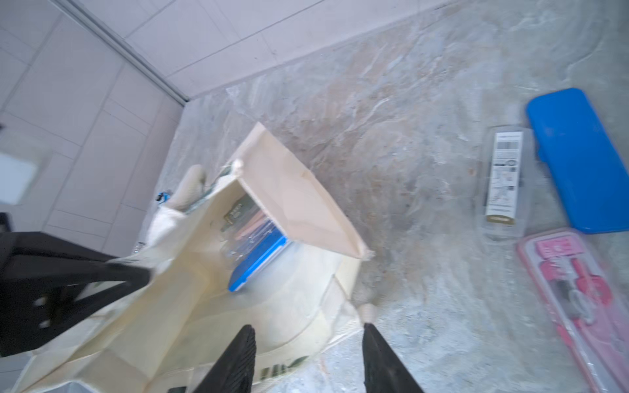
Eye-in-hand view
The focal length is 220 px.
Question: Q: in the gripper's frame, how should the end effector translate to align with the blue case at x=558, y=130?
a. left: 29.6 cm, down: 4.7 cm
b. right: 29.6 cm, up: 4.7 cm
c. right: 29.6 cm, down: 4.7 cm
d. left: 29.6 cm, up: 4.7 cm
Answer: b

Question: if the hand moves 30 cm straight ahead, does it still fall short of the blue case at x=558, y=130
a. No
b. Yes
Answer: a

